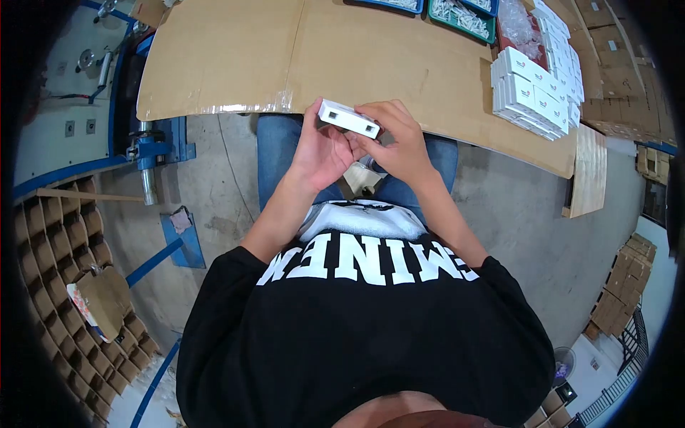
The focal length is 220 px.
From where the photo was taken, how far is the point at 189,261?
1.335m

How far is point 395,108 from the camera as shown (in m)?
0.301

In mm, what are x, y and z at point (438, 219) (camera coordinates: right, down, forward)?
(156, 21, 354)

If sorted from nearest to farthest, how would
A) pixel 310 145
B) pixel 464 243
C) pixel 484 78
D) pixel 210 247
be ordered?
pixel 310 145
pixel 464 243
pixel 484 78
pixel 210 247

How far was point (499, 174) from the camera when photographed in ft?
4.164

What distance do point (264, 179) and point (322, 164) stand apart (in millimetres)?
243

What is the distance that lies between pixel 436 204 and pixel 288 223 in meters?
0.243

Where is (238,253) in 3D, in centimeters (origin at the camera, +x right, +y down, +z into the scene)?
(-18.6, 7.9, 33.3)

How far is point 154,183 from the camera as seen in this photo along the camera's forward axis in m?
0.979

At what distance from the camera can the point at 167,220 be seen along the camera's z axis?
125.5 centimetres

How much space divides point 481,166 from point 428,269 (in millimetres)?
1339

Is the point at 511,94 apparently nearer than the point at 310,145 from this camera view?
No

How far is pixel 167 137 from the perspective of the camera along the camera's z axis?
103.5cm

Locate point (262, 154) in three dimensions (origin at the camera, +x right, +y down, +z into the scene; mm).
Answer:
(-222, -136, 529)

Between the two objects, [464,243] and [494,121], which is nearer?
[464,243]

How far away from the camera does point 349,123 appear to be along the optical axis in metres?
0.295

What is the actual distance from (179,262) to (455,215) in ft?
6.078

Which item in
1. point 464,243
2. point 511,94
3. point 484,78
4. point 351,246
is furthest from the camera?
point 484,78

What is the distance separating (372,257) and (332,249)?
5.1 centimetres

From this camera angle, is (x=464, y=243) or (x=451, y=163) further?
(x=451, y=163)

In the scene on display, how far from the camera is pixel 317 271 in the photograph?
0.239m

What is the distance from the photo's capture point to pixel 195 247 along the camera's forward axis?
1318mm

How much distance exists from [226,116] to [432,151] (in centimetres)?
122.3
